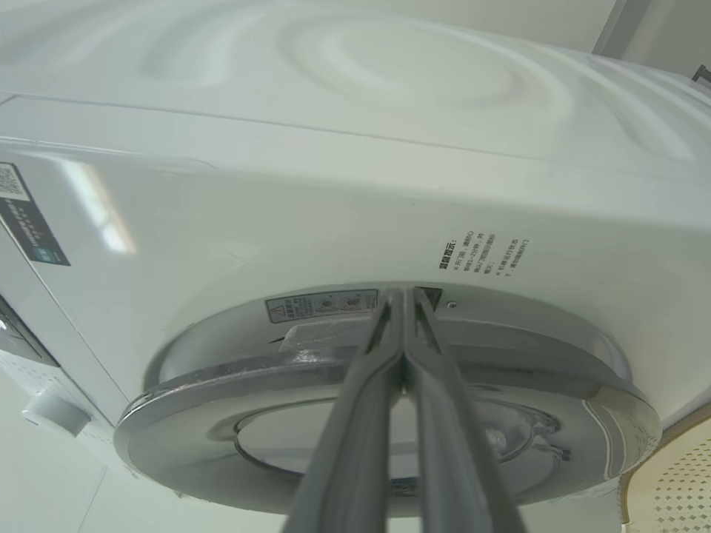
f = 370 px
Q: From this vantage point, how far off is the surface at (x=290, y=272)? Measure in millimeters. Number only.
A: 181
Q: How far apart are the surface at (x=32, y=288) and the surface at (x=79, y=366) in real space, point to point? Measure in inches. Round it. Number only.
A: 3
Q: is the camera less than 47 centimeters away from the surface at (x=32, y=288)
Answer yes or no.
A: yes
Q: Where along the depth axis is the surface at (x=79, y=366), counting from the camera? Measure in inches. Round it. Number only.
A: 10
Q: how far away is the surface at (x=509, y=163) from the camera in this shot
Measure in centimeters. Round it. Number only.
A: 16
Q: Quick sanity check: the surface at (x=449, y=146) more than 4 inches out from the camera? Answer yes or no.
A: yes
